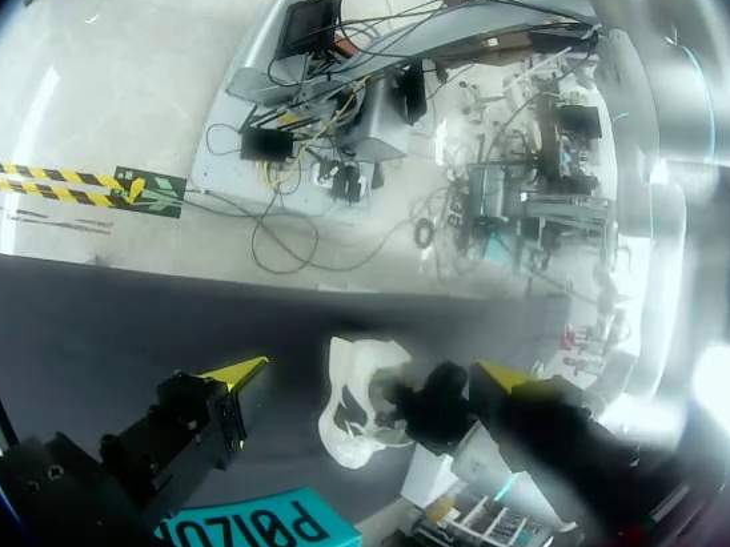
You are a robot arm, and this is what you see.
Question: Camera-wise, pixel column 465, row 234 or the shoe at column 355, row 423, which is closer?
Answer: shoe at column 355, row 423

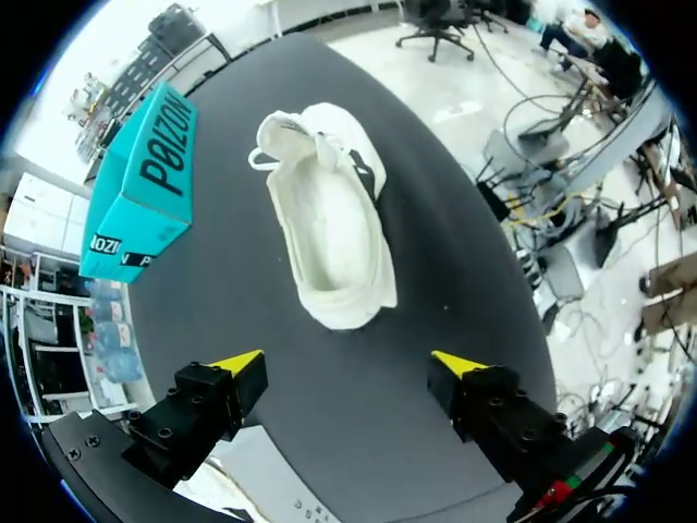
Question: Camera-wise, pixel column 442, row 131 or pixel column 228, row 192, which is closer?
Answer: pixel column 228, row 192

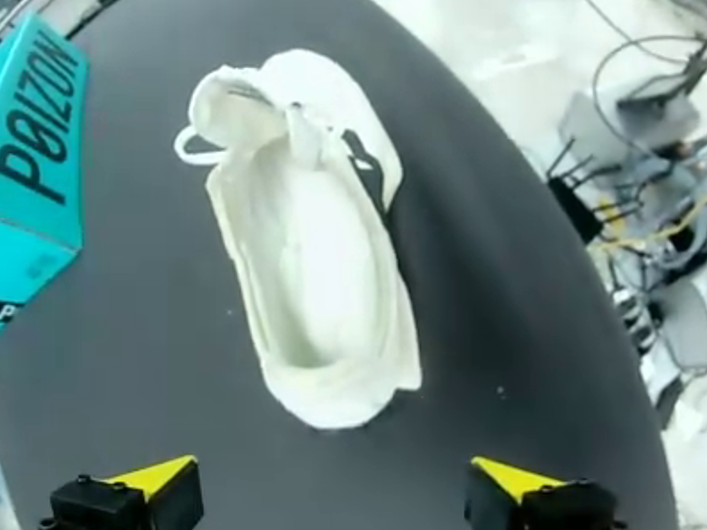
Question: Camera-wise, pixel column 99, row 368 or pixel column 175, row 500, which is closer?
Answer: pixel column 175, row 500

